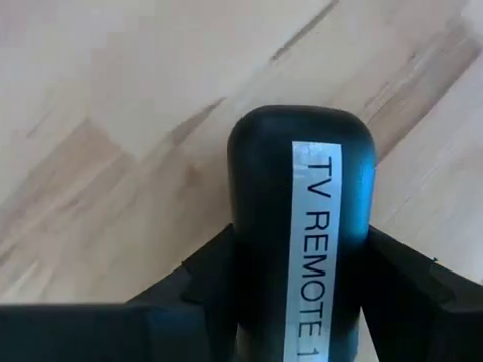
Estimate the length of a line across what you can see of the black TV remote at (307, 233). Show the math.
Physical size ~ 3.4 cm
Edges: (236, 233), (367, 233)
Apparent size = 367 - 236 = 131 px
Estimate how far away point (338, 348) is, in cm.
8.3
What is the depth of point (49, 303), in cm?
10.7
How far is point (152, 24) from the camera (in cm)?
11.2
